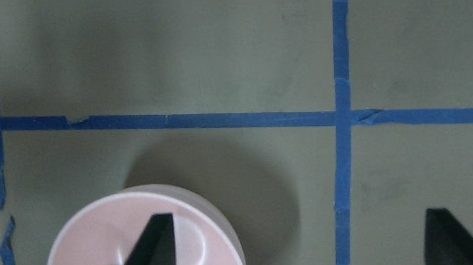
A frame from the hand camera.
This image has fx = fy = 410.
[INFO] in-plane offset from the gripper's centerline to the small pink bowl at pixel (98,238): Left 4.7 inches; down 2.3 inches
[INFO] fingertip plane to the small pink bowl at pixel (98,238): 3.7 inches
